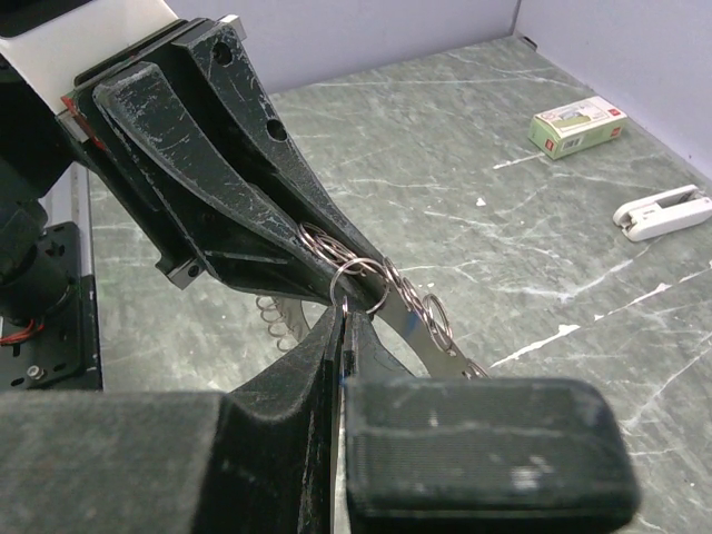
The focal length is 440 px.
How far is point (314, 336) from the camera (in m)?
0.112
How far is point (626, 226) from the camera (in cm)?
48.2
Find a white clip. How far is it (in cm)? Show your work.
Pixel: (679, 208)
Edge pixels: (657, 195), (668, 232)
Span in pixels = sqrt((668 - 657)**2 + (232 - 195)**2) = 39 px
Real span ~ 4.3 cm
Depth = focal length * real span / span in pixels = 440 * 4.3 / 39 = 48.5 cm
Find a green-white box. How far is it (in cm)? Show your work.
Pixel: (564, 130)
Edge pixels: (533, 141), (622, 111)
Span in pixels = sqrt((622 - 533)**2 + (141 - 111)**2) = 94 px
Real span ~ 12.0 cm
Depth = focal length * real span / span in pixels = 440 * 12.0 / 94 = 56.2 cm
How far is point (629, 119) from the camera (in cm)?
61.5
